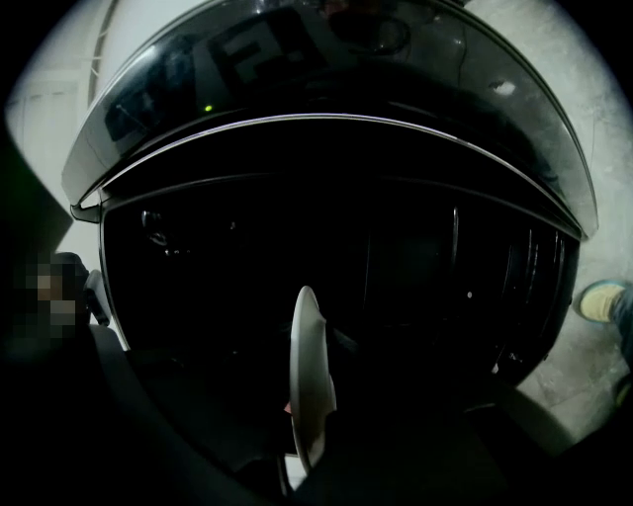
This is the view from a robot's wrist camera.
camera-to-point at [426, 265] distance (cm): 33
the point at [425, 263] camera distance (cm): 33
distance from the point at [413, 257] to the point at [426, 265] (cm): 5
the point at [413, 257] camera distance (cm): 33
